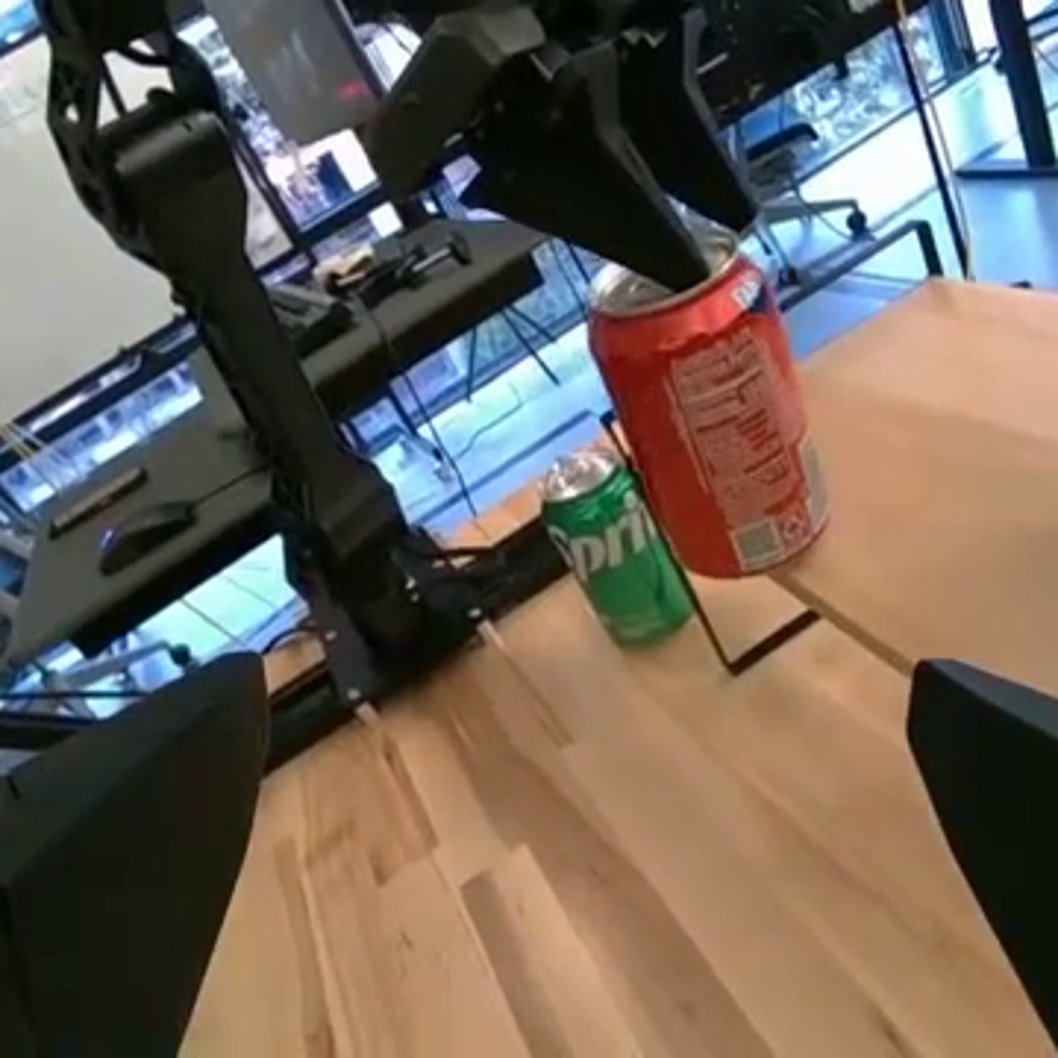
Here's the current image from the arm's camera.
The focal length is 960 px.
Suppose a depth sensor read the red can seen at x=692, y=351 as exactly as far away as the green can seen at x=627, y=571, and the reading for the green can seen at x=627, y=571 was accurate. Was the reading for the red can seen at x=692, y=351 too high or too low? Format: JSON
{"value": "too high"}
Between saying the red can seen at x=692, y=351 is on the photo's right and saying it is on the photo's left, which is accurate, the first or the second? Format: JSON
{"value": "the first"}
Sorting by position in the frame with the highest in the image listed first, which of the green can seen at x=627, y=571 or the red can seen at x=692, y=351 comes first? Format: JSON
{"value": "the red can"}
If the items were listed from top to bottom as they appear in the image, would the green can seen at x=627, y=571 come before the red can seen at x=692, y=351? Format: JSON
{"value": "no"}
